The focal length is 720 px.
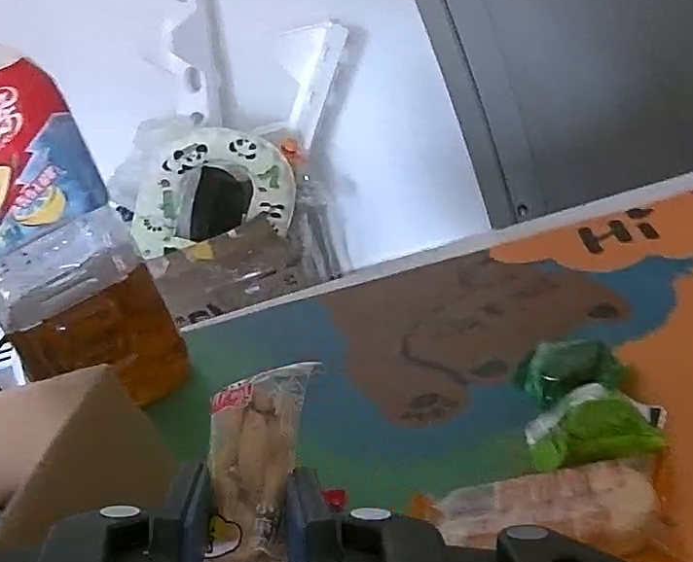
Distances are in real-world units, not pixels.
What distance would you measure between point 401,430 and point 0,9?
6.389ft

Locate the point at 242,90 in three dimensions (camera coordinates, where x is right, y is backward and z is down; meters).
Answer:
(-0.262, -1.847, -0.499)

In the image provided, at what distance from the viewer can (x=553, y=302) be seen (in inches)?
16.34

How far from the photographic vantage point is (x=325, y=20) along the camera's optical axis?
177.8 cm

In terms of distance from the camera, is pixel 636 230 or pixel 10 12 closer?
pixel 636 230

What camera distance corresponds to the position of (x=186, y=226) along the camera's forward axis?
1716mm

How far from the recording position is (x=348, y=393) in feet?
1.336

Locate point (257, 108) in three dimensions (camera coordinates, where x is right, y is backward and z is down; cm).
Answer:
(-22.6, -185.7, -45.2)

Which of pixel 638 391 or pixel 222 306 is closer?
pixel 638 391

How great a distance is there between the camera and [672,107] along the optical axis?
5.892 ft

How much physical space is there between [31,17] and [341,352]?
1.789m

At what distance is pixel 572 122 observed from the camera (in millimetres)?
1847

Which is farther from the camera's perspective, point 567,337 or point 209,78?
point 209,78

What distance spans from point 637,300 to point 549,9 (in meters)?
1.551

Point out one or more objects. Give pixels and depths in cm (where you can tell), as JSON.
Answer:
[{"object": "red label", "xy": [230, 398]}, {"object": "bread pack", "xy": [555, 501], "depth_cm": 24.7}]

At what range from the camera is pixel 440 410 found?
365mm

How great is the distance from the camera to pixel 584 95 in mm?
1813

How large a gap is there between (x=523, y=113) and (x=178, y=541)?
1.885m
